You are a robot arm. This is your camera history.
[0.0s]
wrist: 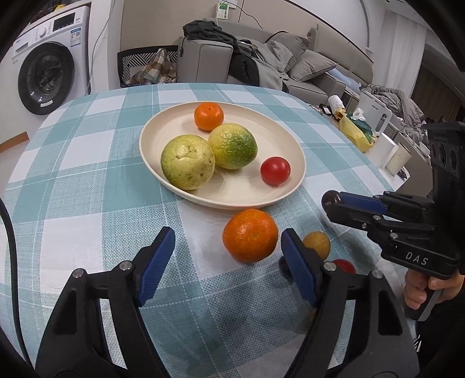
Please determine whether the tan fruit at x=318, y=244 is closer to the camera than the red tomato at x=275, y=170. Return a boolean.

true

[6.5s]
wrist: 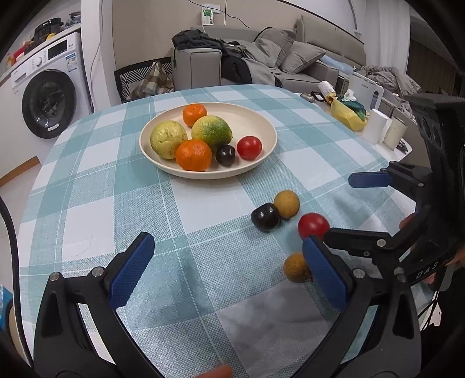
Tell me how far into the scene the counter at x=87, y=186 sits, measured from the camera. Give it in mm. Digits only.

191

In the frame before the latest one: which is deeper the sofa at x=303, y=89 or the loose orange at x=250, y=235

sofa

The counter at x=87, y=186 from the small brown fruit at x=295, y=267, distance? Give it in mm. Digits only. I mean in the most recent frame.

262

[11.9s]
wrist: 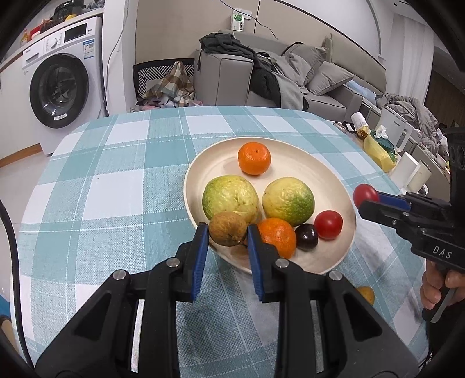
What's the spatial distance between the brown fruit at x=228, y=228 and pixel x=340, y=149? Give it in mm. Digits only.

351

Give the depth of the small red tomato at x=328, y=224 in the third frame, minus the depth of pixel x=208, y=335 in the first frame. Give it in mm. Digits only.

64

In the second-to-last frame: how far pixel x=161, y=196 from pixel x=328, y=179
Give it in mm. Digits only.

218

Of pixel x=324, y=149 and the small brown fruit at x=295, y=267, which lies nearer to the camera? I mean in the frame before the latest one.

small brown fruit at x=295, y=267

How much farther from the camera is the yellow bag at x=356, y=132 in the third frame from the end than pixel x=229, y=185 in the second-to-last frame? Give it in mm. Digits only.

308

